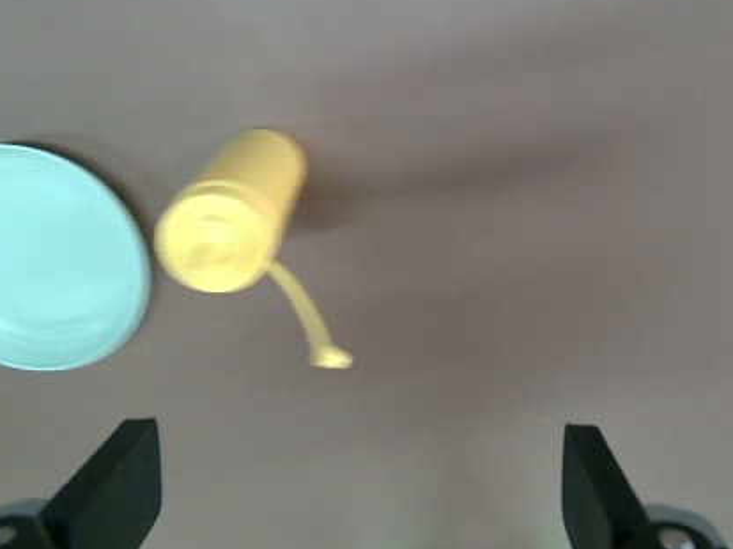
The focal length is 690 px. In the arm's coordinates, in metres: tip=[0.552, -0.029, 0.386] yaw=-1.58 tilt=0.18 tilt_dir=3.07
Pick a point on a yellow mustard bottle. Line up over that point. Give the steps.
Yellow mustard bottle: pixel (232, 213)
Spot straight below the gripper: (399, 123)
Error right in the picture ≈ -0.091 m
Error up in the picture ≈ -0.019 m
Picture right, in the arm's axes = (cos(yaw), sin(yaw)) = (cos(-1.58), sin(-1.58)) = (-0.009, -1.000)
Picture up, in the arm's axes = (-sin(yaw), cos(yaw)) = (1.000, -0.009)
Move = error right * picture right + error up * picture up = -0.091 * (-0.009, -1.000) + (-0.019) * (1.000, -0.009) = (-0.018, 0.091) m
Target = tip + move = (0.552, -0.029) + (-0.018, 0.091) = (0.534, 0.062) m
Length of the move = sqrt((-0.018)^2 + 0.091^2) = 0.093 m
Lined up before moving (within 0.02 m)? 0.093 >= 0.02, so no
